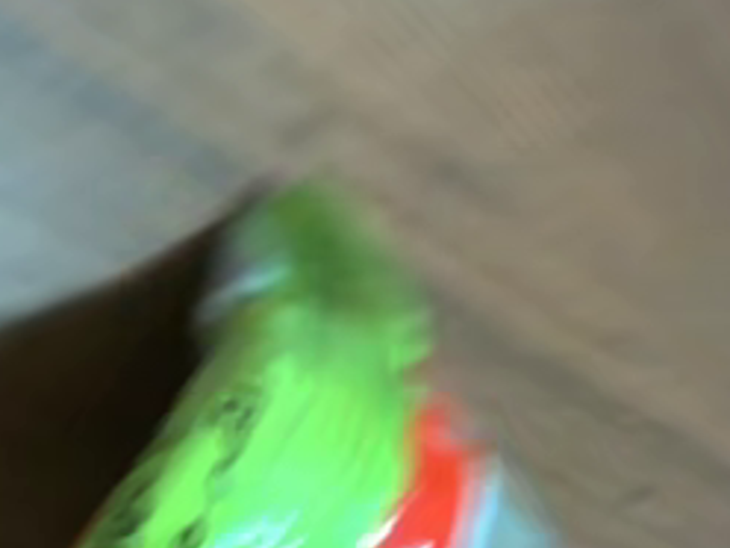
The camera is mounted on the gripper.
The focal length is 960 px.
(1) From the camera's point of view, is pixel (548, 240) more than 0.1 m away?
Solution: Yes
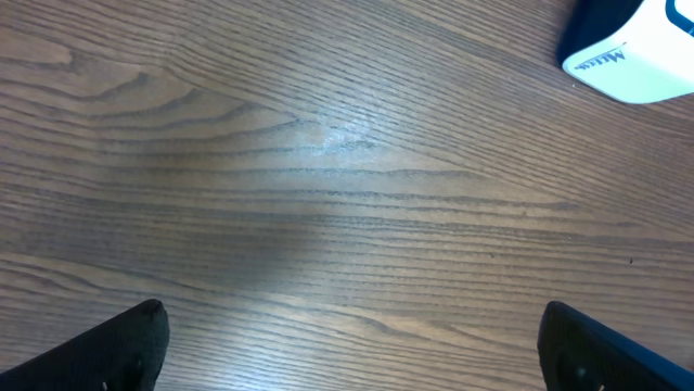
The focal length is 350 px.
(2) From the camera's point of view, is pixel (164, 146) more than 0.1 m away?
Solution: Yes
